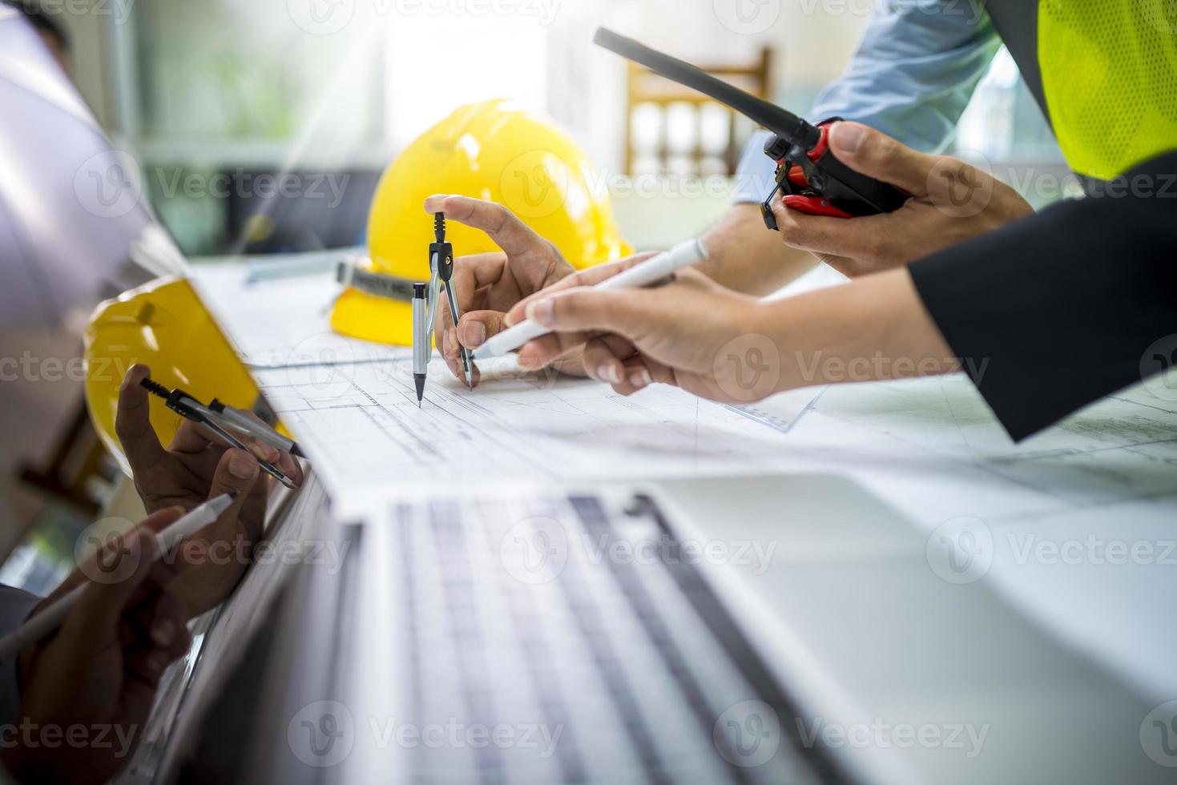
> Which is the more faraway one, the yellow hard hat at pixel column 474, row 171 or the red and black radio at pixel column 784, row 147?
yellow hard hat
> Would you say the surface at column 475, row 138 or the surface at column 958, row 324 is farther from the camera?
surface at column 475, row 138
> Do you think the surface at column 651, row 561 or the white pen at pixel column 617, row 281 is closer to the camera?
surface at column 651, row 561
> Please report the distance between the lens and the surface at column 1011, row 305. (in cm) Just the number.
50.2
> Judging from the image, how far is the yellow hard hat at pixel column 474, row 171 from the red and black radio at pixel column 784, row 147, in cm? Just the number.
31.4
